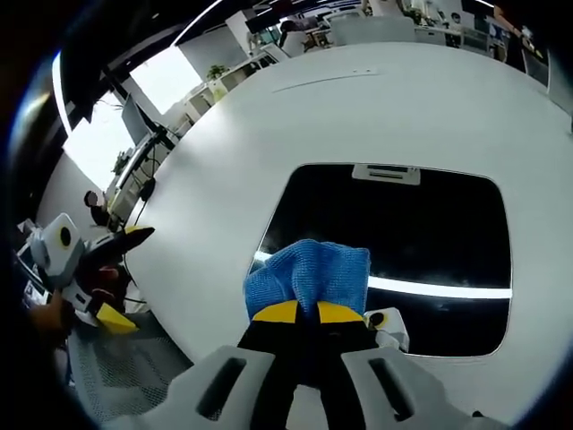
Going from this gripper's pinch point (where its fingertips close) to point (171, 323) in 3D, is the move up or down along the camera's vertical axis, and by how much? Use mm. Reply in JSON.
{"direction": "down", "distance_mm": 86}

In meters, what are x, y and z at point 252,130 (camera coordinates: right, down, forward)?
(-0.092, -0.177, 0.347)

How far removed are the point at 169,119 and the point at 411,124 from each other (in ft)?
17.69

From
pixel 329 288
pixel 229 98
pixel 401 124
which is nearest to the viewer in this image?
pixel 329 288

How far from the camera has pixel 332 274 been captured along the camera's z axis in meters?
0.11

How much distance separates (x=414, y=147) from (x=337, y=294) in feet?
0.59

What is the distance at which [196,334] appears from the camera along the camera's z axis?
0.16m

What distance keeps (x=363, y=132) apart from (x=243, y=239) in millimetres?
200

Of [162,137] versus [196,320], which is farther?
[162,137]

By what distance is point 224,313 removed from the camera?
161mm

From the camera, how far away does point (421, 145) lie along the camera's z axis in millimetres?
172

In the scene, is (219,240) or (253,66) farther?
(253,66)

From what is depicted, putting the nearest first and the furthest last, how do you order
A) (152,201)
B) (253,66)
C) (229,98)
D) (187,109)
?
(152,201) → (229,98) → (253,66) → (187,109)

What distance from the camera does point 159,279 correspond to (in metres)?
0.23

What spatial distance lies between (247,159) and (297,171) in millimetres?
112

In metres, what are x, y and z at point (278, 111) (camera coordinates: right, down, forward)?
(-0.038, -0.222, 0.350)

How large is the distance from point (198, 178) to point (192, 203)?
0.07 m

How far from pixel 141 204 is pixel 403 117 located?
720 millimetres

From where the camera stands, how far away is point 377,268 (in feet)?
0.42

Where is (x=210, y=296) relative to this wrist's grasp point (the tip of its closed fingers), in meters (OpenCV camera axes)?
(-0.106, 0.032, 0.050)

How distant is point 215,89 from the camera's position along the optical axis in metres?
3.00

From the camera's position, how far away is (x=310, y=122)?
0.911 ft

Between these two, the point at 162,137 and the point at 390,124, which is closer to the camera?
the point at 390,124

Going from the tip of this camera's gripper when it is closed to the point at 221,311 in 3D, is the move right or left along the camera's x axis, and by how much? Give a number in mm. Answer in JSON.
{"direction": "left", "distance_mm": 88}

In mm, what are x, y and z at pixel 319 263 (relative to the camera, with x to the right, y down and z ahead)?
(14, 29, 116)

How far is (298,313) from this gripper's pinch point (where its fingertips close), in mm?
35

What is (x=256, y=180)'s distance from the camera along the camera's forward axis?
246mm
